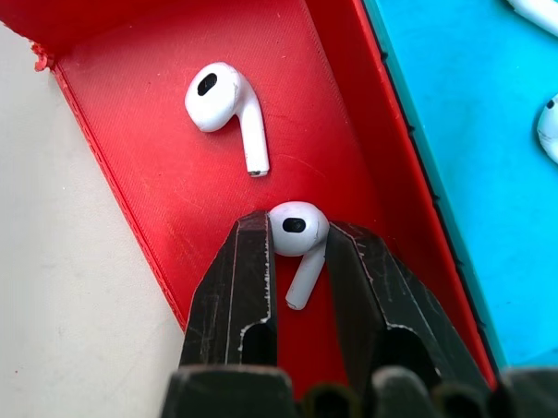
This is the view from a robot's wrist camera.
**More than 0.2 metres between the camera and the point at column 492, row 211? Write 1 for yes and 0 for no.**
0

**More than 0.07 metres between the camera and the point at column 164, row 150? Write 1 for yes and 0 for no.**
1

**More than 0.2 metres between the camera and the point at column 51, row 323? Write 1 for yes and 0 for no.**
0

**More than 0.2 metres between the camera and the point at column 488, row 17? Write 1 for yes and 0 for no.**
0

